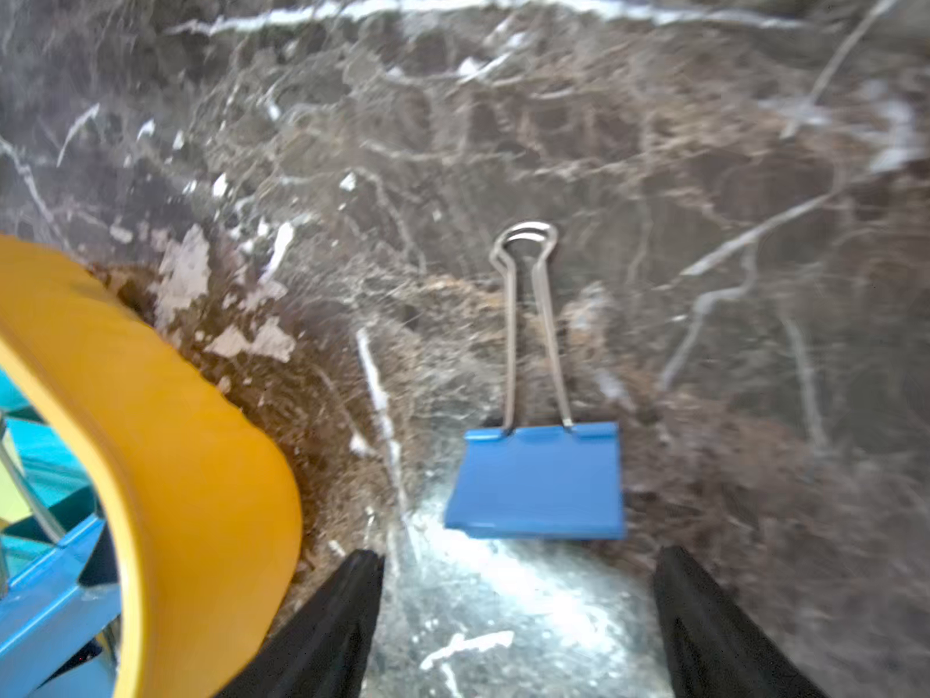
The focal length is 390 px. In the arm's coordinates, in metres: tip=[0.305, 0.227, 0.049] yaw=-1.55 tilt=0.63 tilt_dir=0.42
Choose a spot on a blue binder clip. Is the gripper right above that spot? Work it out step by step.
Blue binder clip: at (536, 481)
Going straight down, the gripper lands at: (544, 524)
Error right in the picture ≈ 0.001 m
Error up in the picture ≈ 0.016 m
Picture right, in the arm's axes = (cos(yaw), sin(yaw)) = (cos(-1.55), sin(-1.55)) = (0.021, -1.000)
Picture up, in the arm's axes = (-sin(yaw), cos(yaw)) = (1.000, 0.021)
Move = error right * picture right + error up * picture up = 0.001 * (0.021, -1.000) + 0.016 * (1.000, 0.021) = (0.016, -0.001) m
New position = tip + move = (0.305, 0.227) + (0.016, -0.001) = (0.321, 0.226) m
Distance to move = sqrt(0.016^2 + (-0.001)^2) = 0.016 m
Lined up (within 0.02 m)? 0.016 < 0.02, so yes
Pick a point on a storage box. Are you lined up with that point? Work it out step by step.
Storage box: at (199, 459)
Going straight down, the gripper lands at: (544, 524)
Error right in the picture ≈ -0.102 m
Error up in the picture ≈ 0.021 m
Picture right, in the arm's axes = (cos(yaw), sin(yaw)) = (cos(-1.55), sin(-1.55)) = (0.021, -1.000)
Picture up, in the arm's axes = (-sin(yaw), cos(yaw)) = (1.000, 0.021)
Move = error right * picture right + error up * picture up = -0.102 * (0.021, -1.000) + 0.021 * (1.000, 0.021) = (0.019, 0.102) m
New position = tip + move = (0.305, 0.227) + (0.019, 0.102) = (0.324, 0.329) m
Distance to move = sqrt(0.019^2 + 0.102^2) = 0.104 m
Lined up (within 0.02 m)? 0.104 >= 0.02, so no
